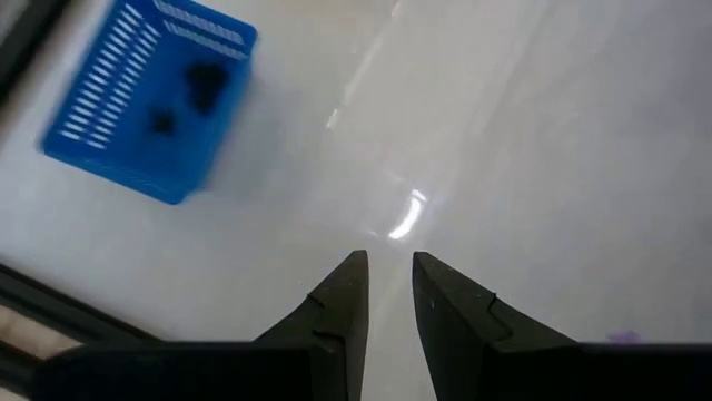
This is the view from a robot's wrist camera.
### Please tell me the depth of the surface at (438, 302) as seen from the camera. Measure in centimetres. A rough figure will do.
8 cm.

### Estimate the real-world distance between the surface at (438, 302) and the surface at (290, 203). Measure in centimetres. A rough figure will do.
Close to 27 cm.

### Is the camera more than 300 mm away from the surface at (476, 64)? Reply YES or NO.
YES.

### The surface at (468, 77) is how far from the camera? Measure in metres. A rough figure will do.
Roughly 0.36 m.

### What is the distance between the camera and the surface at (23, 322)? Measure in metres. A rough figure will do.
Around 0.30 m.

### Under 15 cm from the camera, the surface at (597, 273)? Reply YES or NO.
NO.

